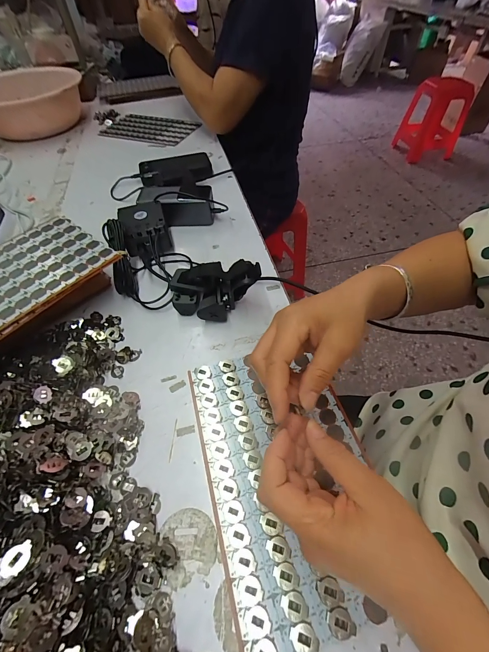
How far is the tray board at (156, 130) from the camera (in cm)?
83.0
